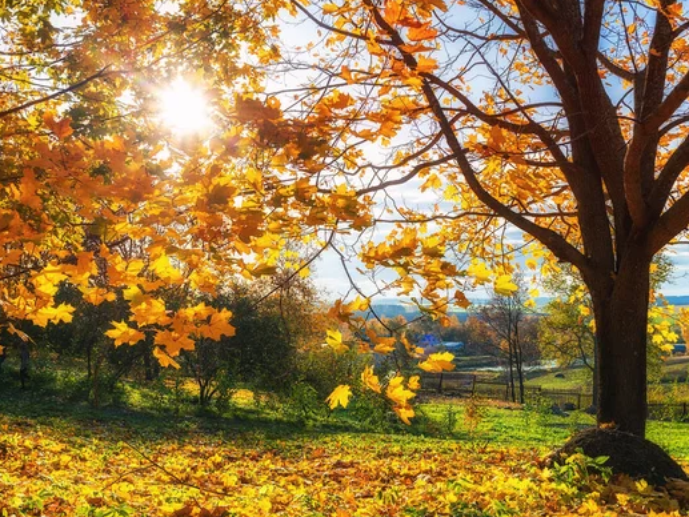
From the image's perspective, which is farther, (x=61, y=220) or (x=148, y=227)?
(x=61, y=220)

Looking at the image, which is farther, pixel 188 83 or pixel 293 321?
pixel 293 321

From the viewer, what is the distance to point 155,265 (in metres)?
2.16

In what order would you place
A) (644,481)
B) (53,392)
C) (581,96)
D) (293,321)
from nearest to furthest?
(644,481) < (581,96) < (53,392) < (293,321)

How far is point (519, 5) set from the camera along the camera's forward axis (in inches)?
171

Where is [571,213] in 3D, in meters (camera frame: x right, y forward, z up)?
(2.43, 6.00, 0.48)

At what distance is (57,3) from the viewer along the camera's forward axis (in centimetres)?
438

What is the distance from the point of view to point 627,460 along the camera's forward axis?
4526 millimetres

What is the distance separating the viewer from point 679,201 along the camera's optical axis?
4733mm

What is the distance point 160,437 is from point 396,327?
9.62 m

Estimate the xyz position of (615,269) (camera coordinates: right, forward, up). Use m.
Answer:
(2.62, 5.43, -0.11)

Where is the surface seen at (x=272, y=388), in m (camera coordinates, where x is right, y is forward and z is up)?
(-2.06, 16.05, -3.73)

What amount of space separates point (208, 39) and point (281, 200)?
8.32 feet

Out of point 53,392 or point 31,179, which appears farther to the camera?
point 53,392

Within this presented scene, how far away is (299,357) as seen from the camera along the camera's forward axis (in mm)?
16802

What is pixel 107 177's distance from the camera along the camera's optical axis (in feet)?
16.0

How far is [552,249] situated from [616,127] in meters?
1.35

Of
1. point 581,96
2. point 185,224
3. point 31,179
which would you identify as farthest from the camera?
point 581,96

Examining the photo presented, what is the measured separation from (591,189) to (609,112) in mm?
795

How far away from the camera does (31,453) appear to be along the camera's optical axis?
21.8ft

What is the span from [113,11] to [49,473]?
4.28 metres

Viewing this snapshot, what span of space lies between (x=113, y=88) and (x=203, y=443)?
734 centimetres

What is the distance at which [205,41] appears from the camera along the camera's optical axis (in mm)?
4428
